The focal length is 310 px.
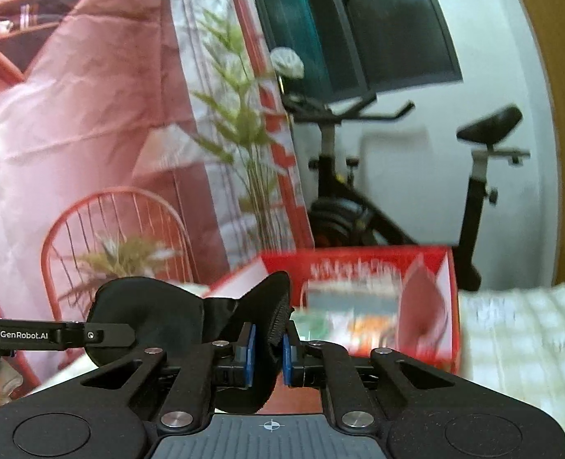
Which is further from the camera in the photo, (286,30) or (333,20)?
(286,30)

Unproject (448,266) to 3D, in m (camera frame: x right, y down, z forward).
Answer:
(0.204, 0.041, 0.336)

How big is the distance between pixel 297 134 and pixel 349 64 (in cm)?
51.4

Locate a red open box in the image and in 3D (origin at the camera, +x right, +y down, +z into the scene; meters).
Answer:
(365, 266), at (0.120, 0.052, 0.432)

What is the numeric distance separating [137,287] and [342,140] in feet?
4.422

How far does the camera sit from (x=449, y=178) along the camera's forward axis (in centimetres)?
112.8

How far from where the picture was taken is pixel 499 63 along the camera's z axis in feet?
2.735

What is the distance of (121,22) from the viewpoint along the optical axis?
0.624 metres

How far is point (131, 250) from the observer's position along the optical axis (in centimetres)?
69.8

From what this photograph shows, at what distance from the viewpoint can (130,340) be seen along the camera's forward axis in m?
0.198

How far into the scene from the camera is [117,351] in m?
0.190

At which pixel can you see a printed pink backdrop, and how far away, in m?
(77, 134), 0.583 m

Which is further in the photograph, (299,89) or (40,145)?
(299,89)

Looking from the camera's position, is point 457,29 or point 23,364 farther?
point 457,29

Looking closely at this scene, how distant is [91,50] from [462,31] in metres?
1.287

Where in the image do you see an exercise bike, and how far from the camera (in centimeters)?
(385, 217), 109.6 centimeters

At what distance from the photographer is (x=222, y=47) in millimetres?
886

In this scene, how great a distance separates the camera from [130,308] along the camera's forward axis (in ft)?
0.716

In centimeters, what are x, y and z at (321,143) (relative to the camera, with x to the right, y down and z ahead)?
(15.5, -34.0, 117.5)

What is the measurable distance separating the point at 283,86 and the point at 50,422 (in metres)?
1.735
